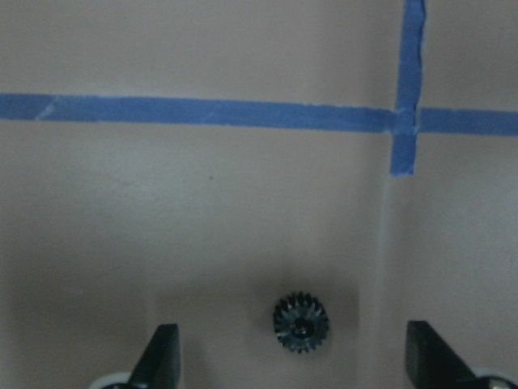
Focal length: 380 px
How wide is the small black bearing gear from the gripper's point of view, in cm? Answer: Just about 2.3 centimeters.
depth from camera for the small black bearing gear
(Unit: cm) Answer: Its depth is about 15.5 centimeters.
